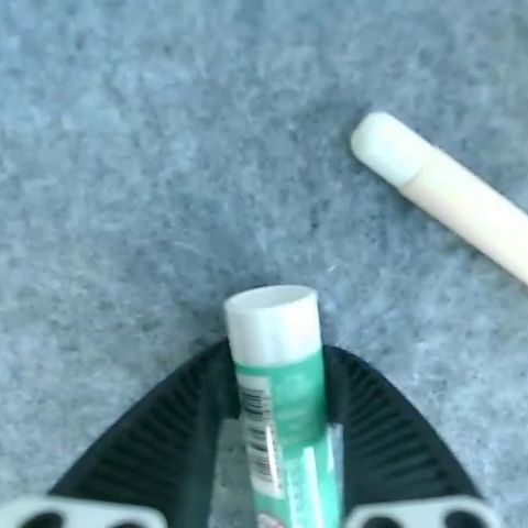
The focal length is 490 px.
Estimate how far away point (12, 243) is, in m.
0.11
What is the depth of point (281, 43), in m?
0.10
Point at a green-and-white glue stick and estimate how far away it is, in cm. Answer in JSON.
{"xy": [278, 397], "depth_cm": 10.3}
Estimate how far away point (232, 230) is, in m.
0.11
